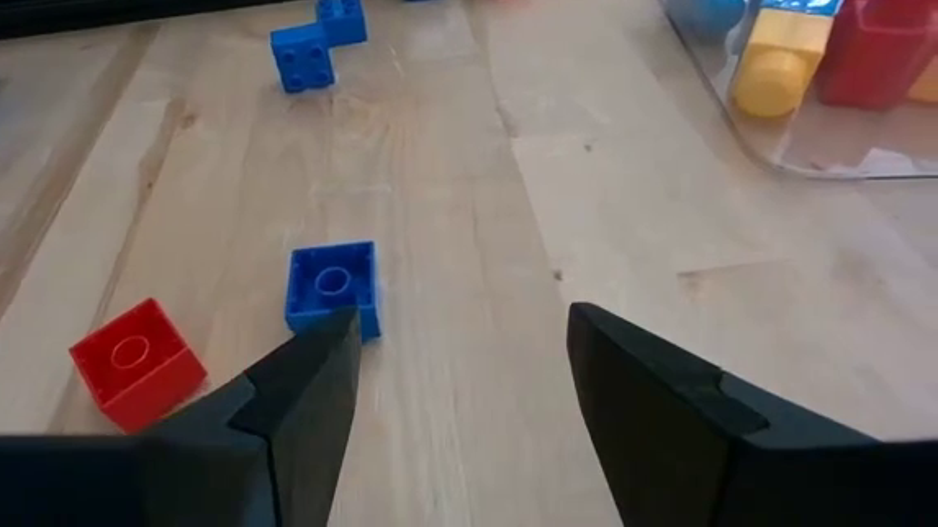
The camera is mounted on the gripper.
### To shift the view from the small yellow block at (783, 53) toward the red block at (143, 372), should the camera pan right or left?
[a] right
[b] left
b

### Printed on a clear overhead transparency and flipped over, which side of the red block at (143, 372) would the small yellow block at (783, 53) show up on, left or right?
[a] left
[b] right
a

